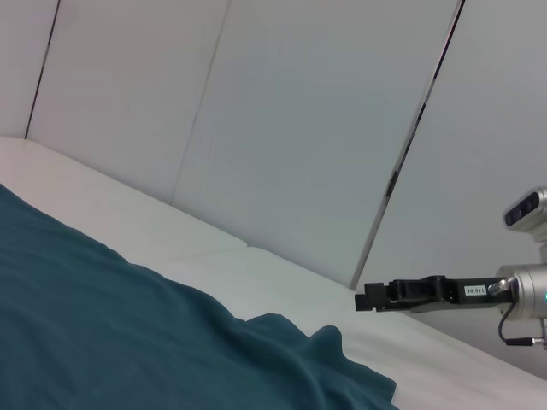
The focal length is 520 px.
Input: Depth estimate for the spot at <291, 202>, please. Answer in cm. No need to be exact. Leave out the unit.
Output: 85
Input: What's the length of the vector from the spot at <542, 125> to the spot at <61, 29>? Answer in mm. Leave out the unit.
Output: 883
